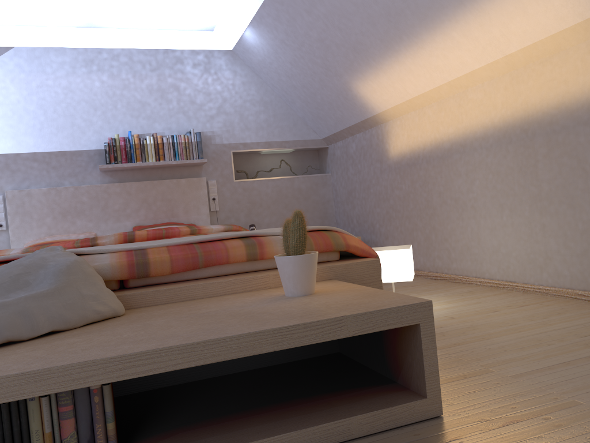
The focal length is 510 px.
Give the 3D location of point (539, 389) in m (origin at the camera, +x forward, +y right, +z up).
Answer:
(1.46, 0.69, -0.48)

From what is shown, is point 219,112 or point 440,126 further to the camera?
point 219,112

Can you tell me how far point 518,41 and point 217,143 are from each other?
2926 millimetres

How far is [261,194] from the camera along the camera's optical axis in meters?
5.00

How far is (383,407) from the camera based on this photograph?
1.29 meters

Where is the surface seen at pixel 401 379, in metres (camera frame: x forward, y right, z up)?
(1.44, 0.30, -0.44)

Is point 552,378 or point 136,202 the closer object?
point 552,378

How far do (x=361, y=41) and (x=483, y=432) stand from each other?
113 inches

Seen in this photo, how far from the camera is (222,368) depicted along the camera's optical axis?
5.57 ft

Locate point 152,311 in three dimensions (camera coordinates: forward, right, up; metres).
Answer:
(1.60, -0.45, -0.28)

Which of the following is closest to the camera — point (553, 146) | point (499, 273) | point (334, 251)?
point (334, 251)

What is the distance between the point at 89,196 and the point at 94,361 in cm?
362

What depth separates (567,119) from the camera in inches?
99.4

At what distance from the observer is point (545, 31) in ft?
8.18

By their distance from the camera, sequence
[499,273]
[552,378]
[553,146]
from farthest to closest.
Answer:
[499,273] → [553,146] → [552,378]

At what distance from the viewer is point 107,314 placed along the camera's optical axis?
1518 mm

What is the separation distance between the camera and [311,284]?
1.63 metres

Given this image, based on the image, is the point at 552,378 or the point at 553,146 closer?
the point at 552,378

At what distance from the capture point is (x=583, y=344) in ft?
6.01

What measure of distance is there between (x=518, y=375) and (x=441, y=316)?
90 centimetres

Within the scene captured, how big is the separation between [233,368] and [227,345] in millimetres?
601

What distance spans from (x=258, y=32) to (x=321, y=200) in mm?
1750

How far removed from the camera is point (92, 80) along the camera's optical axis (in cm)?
451
